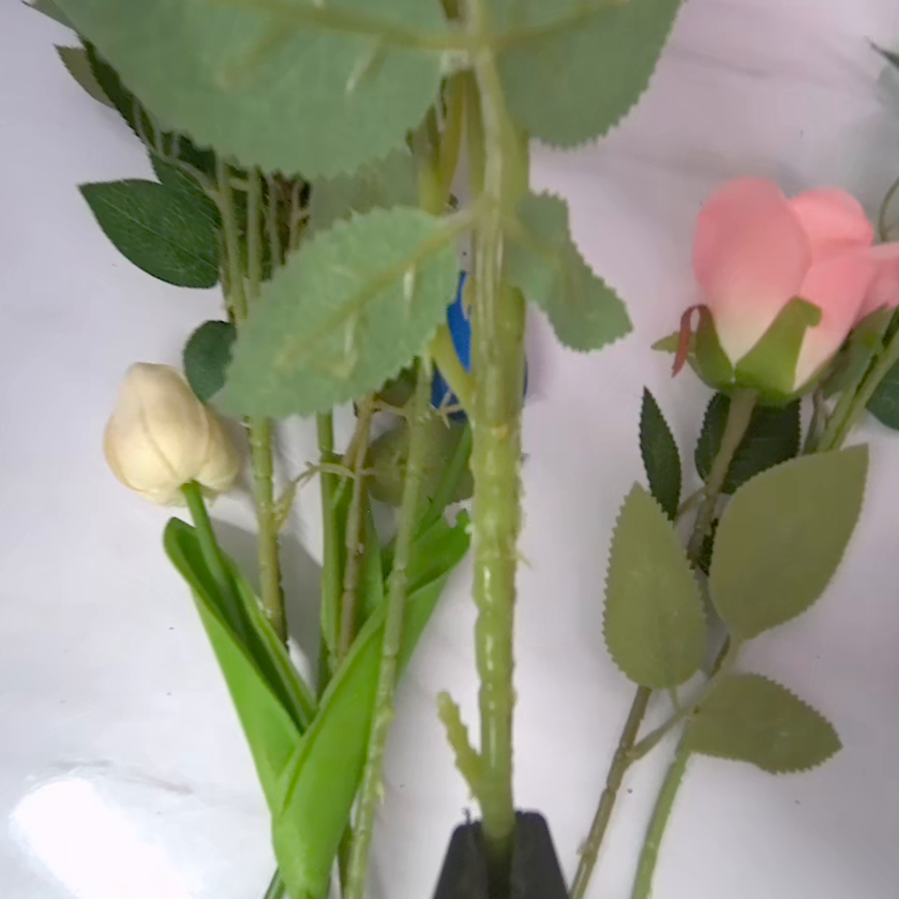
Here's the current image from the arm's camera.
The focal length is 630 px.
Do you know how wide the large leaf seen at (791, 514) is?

roughly 0.04 meters

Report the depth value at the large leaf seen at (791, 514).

roughly 0.18 meters

